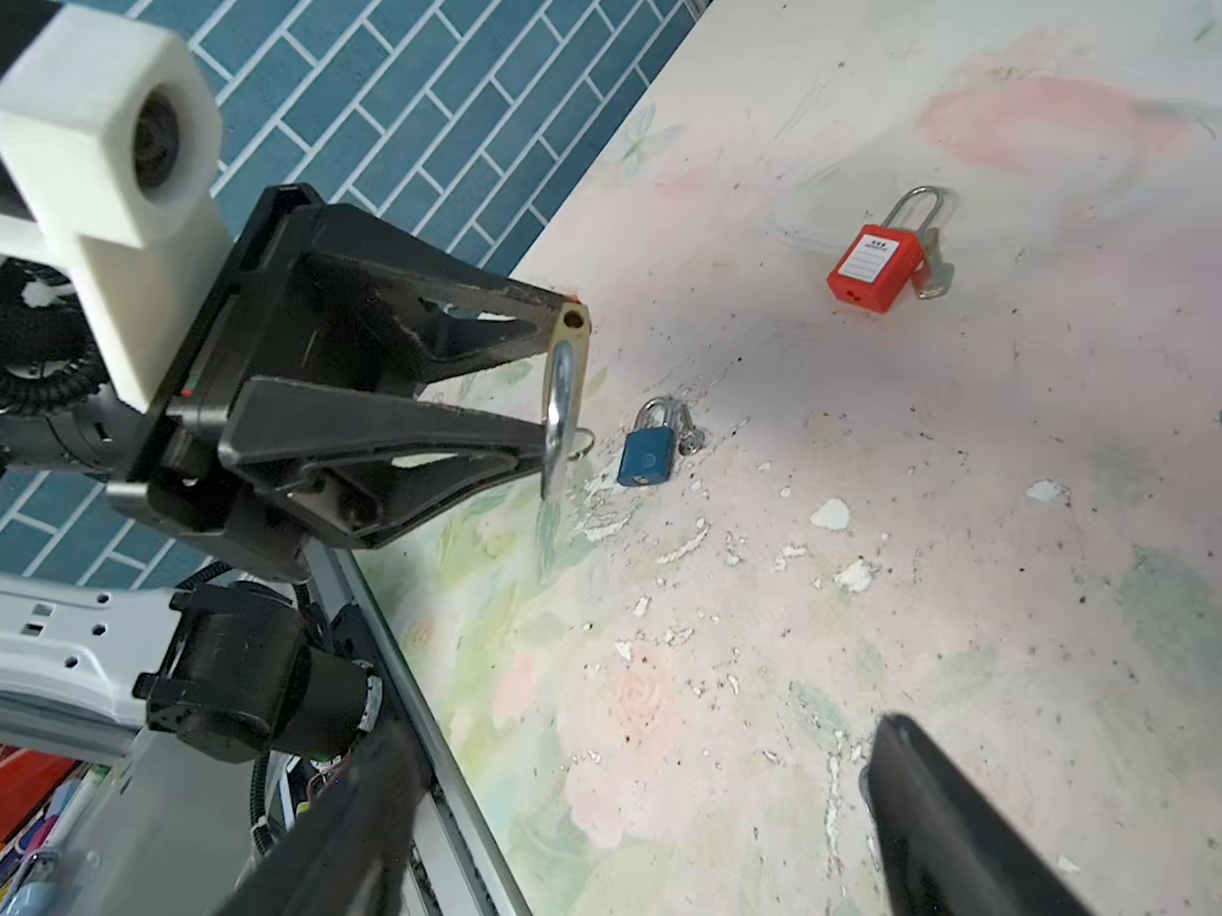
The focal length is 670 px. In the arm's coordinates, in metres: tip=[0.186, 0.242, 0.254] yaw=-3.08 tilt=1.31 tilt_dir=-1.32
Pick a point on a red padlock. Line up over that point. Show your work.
Red padlock: pixel (891, 258)
Where the gripper would land: below the image
Gap right in the image ≈ 0.051 m
Gap up in the image ≈ 0.300 m
Image right, in the arm's axes = (cos(yaw), sin(yaw)) = (cos(-3.08), sin(-3.08)) = (-0.998, -0.062)
Image up, in the arm's axes = (-sin(yaw), cos(yaw)) = (0.062, -0.998)
Move = gap right * image right + gap up * image up = 0.051 * (-0.998, -0.062) + 0.300 * (0.062, -0.998) = (-0.032, -0.303) m
New position = tip + move = (0.186, 0.242) + (-0.032, -0.303) = (0.154, -0.061) m
Distance to move = sqrt((-0.032)^2 + (-0.303)^2) = 0.305 m
Lined up before the move (within 0.02 m)? 0.305 >= 0.02, so no
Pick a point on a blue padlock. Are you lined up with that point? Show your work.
Blue padlock: pixel (651, 442)
Where the gripper would land: below the image
Gap right in the image ≈ -0.132 m
Gap up in the image ≈ 0.258 m
Image right, in the arm's axes = (cos(yaw), sin(yaw)) = (cos(-3.08), sin(-3.08)) = (-0.998, -0.062)
Image up, in the arm's axes = (-sin(yaw), cos(yaw)) = (0.062, -0.998)
Move = gap right * image right + gap up * image up = -0.132 * (-0.998, -0.062) + 0.258 * (0.062, -0.998) = (0.148, -0.249) m
New position = tip + move = (0.186, 0.242) + (0.148, -0.249) = (0.334, -0.007) m
Distance to move = sqrt(0.148^2 + (-0.249)^2) = 0.290 m
Lined up (within 0.02 m)? 0.290 >= 0.02, so no
